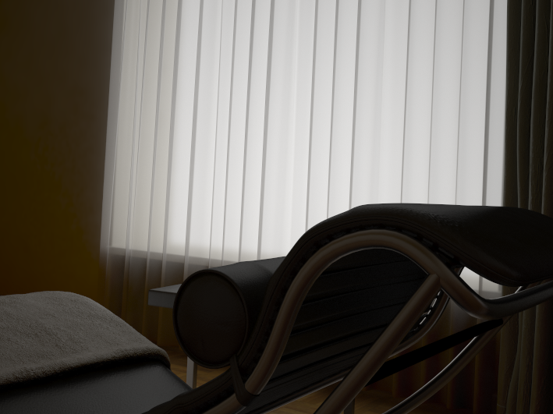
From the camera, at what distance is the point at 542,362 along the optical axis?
2072mm

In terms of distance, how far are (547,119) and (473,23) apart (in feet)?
2.09

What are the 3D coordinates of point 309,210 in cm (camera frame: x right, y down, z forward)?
(14, 2, 293)

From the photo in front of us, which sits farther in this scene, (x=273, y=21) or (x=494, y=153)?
(x=273, y=21)

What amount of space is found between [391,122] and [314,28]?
1.79 feet

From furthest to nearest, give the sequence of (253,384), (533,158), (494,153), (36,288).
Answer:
1. (36,288)
2. (494,153)
3. (533,158)
4. (253,384)

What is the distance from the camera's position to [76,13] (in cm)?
394

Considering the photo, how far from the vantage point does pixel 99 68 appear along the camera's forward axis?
12.5 ft

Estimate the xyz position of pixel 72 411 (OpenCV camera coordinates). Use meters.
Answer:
(-0.41, 0.40, 1.38)

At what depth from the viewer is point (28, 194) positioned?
4.16 metres

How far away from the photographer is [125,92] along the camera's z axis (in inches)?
141

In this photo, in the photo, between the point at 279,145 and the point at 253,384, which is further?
the point at 279,145

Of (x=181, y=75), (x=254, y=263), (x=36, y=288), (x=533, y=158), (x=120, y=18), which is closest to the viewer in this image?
(x=254, y=263)

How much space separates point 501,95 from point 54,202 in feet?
8.67

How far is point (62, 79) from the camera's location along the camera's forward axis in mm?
4000

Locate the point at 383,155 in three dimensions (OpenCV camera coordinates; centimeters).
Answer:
(43, -21, 278)

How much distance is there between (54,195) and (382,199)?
2.13 metres

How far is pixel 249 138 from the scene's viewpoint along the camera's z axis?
3.11 m

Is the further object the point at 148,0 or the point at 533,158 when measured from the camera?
the point at 148,0

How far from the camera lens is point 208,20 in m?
3.25

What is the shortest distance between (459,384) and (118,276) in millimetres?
1843

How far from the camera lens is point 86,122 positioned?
3.88 m

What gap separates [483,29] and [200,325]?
80.2 inches
